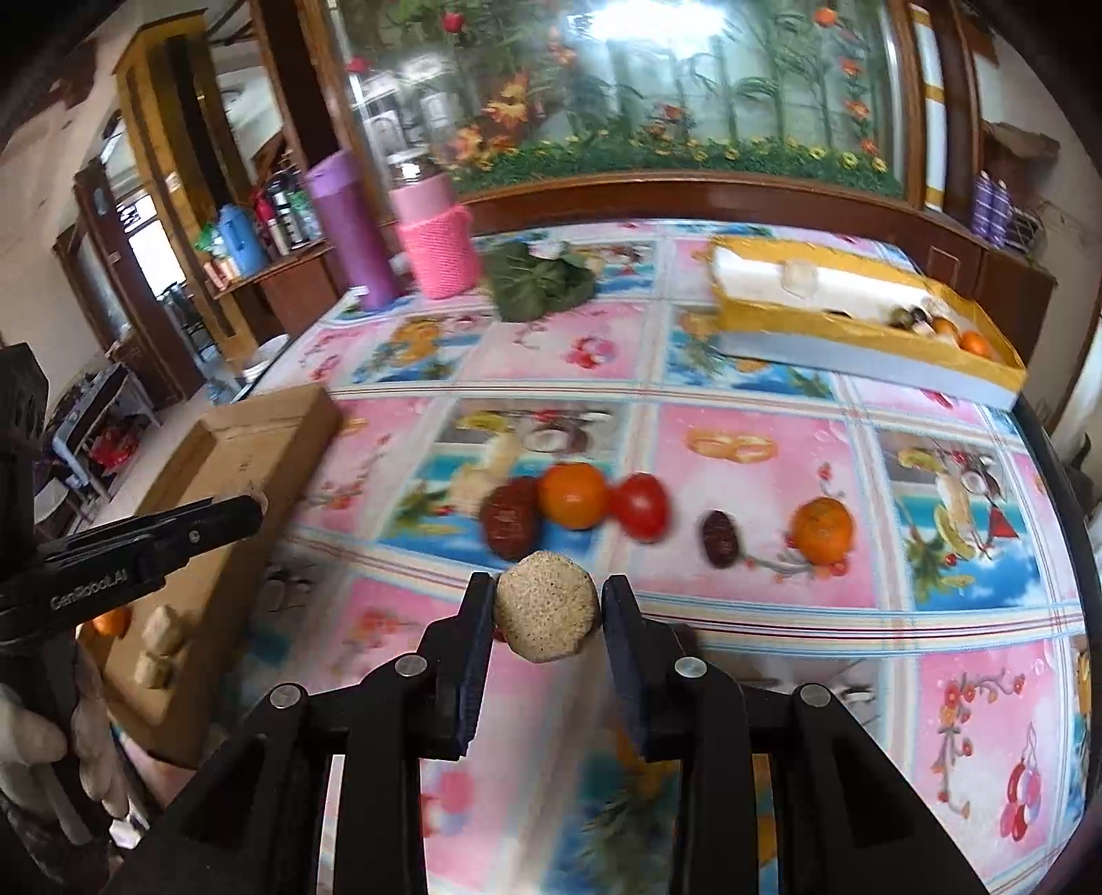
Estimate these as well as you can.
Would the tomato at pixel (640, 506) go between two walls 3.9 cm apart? yes
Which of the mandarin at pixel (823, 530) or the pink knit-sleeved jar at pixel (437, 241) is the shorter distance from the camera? In this photo, of the mandarin at pixel (823, 530) and the pink knit-sleeved jar at pixel (437, 241), the one closer to the camera is the mandarin.
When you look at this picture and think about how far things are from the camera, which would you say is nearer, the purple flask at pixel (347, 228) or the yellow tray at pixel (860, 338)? Between the purple flask at pixel (347, 228) and the yellow tray at pixel (860, 338), the one more in the foreground is the yellow tray.
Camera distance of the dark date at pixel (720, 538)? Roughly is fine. From where the picture was taken, the dark date at pixel (720, 538) is about 18 cm away.
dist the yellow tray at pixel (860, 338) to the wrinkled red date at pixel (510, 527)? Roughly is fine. From the yellow tray at pixel (860, 338) to the wrinkled red date at pixel (510, 527) it is 26 cm.
